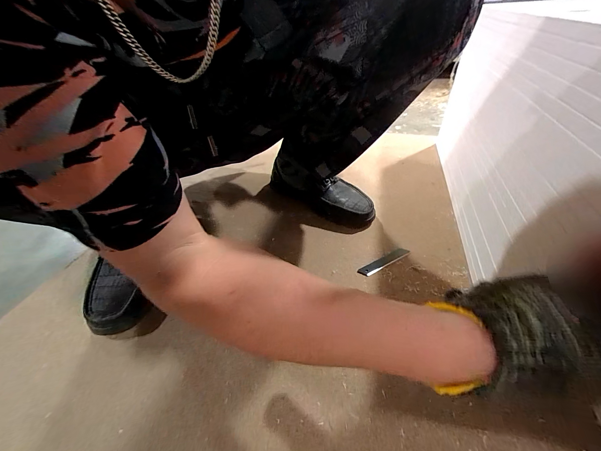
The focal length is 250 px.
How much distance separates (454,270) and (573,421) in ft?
0.646

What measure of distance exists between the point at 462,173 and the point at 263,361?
1.620ft

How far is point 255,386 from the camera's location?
0.296 m

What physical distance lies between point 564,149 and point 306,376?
0.356 m

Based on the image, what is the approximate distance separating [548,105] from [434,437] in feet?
1.209

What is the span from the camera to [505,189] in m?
0.336

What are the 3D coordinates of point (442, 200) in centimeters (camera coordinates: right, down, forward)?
(30.7, -5.4, 55.2)

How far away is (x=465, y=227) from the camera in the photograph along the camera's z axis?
44.7 centimetres

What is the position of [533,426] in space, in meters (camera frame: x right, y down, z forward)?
(0.236, 0.203, 0.258)

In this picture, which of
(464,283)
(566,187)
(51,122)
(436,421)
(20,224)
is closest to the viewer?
(51,122)

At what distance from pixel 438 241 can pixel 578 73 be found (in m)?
0.280

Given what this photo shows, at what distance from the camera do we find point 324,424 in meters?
0.266

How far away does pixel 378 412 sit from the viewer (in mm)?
272

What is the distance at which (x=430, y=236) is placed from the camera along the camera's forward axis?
468 millimetres

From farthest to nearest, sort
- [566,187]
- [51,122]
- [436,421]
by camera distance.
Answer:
1. [436,421]
2. [566,187]
3. [51,122]

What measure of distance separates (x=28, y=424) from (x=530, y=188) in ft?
1.978

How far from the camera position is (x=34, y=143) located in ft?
0.422

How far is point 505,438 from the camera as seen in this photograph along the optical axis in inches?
9.95

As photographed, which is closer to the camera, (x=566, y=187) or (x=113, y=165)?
(x=113, y=165)

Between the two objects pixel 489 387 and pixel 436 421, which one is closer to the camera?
pixel 489 387

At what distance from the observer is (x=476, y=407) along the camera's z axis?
0.896 feet

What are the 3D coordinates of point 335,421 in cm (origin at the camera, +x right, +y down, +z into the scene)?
(3.7, 20.6, 26.8)

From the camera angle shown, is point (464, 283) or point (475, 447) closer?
point (475, 447)
